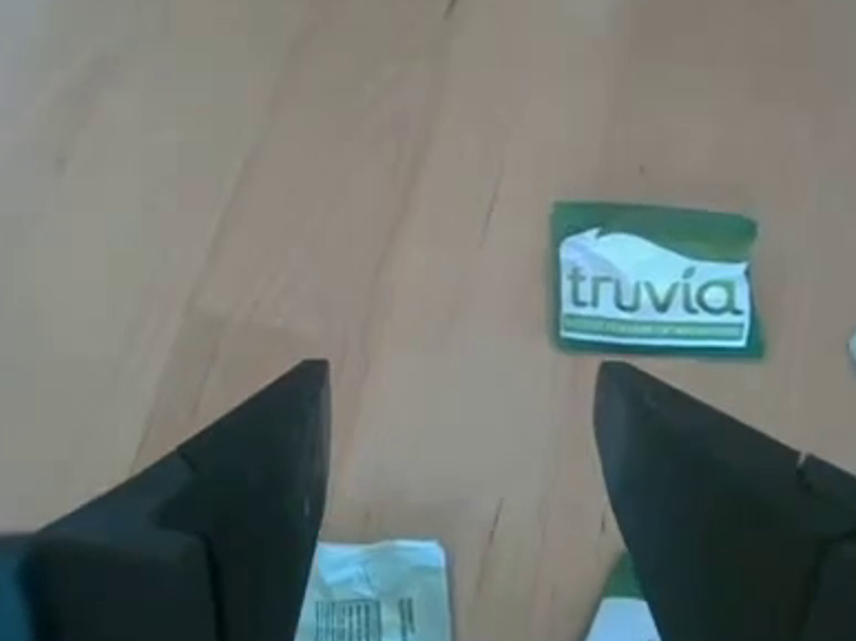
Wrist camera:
Tell me how wide the Truvia packet located at (x=655, y=281) is. In inches, please. No need to be exact. Tell me briefly. -> The Truvia packet located at (x=655, y=281): about 2 inches.
